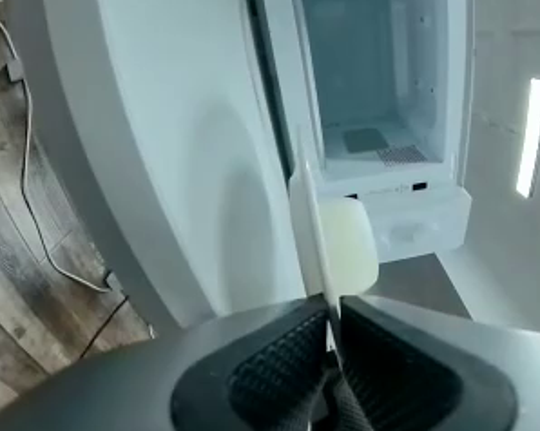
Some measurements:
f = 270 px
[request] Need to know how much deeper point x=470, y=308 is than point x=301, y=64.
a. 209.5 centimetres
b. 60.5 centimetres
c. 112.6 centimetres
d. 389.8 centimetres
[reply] a
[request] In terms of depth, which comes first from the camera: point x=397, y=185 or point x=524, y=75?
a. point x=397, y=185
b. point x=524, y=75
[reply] a
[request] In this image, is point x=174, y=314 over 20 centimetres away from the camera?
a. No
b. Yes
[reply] a
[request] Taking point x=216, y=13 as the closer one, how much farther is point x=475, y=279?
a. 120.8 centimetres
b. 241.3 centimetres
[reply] b
